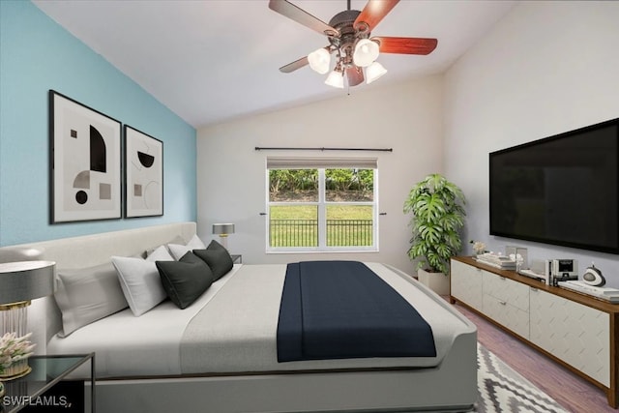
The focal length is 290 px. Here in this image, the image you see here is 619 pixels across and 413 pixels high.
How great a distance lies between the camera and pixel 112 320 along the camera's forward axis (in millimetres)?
1635

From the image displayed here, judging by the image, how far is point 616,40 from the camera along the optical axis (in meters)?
2.05

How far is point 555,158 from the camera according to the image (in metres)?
2.49

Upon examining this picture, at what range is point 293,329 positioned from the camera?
59.7 inches

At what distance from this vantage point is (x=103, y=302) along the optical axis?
65.5 inches

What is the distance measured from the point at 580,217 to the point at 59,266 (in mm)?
3531

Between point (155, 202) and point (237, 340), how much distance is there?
2.11 m

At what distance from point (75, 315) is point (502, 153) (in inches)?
151

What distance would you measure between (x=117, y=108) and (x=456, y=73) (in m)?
4.14

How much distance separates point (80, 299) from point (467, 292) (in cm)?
336

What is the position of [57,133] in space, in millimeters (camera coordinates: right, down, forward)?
(-1553, -447, 1802)

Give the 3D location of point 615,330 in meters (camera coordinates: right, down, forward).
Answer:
(1.74, 0.70, 1.66)

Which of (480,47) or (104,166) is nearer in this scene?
(104,166)

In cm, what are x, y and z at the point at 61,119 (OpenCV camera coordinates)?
(-155, -54, 183)

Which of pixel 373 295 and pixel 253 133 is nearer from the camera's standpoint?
pixel 373 295

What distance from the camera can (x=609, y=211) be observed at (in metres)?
2.04

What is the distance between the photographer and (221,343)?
1479 mm

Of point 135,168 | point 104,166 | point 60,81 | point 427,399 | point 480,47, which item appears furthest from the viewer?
point 480,47

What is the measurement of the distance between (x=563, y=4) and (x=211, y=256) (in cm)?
367

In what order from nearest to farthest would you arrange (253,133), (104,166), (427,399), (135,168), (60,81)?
1. (427,399)
2. (60,81)
3. (104,166)
4. (135,168)
5. (253,133)

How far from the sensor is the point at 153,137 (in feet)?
9.86

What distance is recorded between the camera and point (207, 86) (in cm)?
306

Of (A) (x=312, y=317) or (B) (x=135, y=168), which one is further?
(B) (x=135, y=168)
